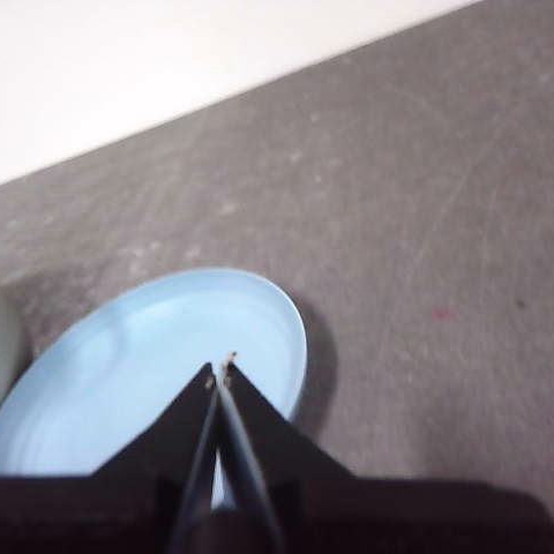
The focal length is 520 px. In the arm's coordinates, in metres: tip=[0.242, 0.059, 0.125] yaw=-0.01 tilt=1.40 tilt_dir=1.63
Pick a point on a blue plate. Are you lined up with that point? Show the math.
Blue plate: pixel (129, 369)
Spot straight below the gripper: below the image
Error right in the image: about -0.107 m
Error up in the image: about 0.160 m
Image right, in the arm's axes = (cos(yaw), sin(yaw)) = (cos(-0.01), sin(-0.01)) = (1.000, -0.010)
Image up, in the arm's axes = (-sin(yaw), cos(yaw)) = (0.010, 1.000)
Move = error right * image right + error up * image up = -0.107 * (1.000, -0.010) + 0.160 * (0.010, 1.000) = (-0.105, 0.161) m
Goal = tip + move = (0.242, 0.059) + (-0.105, 0.161) = (0.137, 0.220) m
Distance to move = sqrt((-0.105)^2 + 0.161^2) = 0.192 m
Lined up (within 0.02 m)? 0.192 >= 0.02, so no
